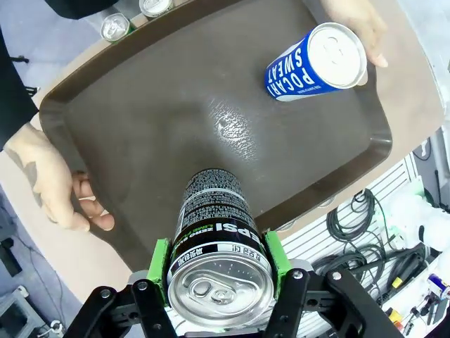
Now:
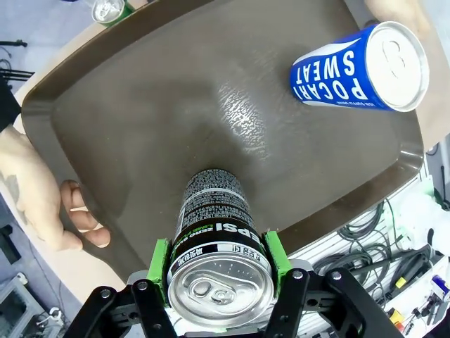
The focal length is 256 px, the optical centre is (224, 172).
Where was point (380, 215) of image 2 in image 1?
[371, 217]
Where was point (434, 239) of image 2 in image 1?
[425, 235]
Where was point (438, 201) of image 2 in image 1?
[429, 201]
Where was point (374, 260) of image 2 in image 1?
[369, 261]
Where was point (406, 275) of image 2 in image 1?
[402, 275]
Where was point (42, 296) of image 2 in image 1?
[43, 309]
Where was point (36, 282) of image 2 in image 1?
[37, 295]
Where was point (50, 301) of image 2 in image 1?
[51, 314]
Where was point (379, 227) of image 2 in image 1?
[371, 228]
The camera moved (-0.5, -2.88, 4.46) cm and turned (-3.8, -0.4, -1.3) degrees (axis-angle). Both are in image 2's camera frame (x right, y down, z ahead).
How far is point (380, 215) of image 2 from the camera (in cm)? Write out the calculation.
Same point in image 1: (371, 217)
Lens distortion: too large to triangulate
Depth ≈ 69.0 cm
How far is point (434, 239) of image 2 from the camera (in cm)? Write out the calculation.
Same point in image 1: (425, 235)
Lens distortion: too large to triangulate
Depth ≈ 53.1 cm
